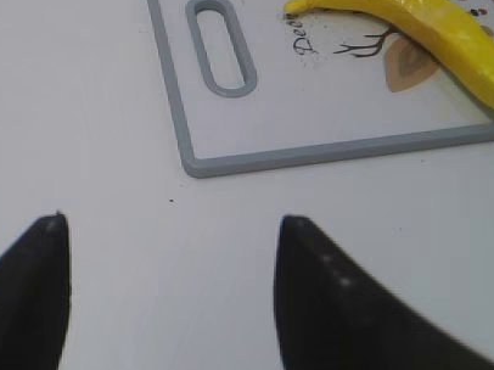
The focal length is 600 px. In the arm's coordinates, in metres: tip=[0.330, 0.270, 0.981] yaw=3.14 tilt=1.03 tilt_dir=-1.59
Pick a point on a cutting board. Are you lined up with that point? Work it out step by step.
Cutting board: pixel (183, 108)
Where the gripper would land if it went straight down: below the image
Offset right in the image ≈ 0.018 m
Offset up in the image ≈ 0.209 m
Image right, in the arm's axes = (cos(yaw), sin(yaw)) = (cos(3.14), sin(3.14)) = (-1.000, 0.002)
Image up, in the arm's axes = (-sin(yaw), cos(yaw)) = (-0.002, -1.000)
Move = offset right × image right + offset up × image up = 0.018 × (-1.000, 0.002) + 0.209 × (-0.002, -1.000) = (-0.018, -0.209) m
Target = tip + move = (0.330, 0.270) + (-0.018, -0.209) = (0.312, 0.061) m
Distance to move = √((-0.018)² + (-0.209)²) = 0.210 m
Lined up (within 0.02 m)? 0.210 ≥ 0.02, so no
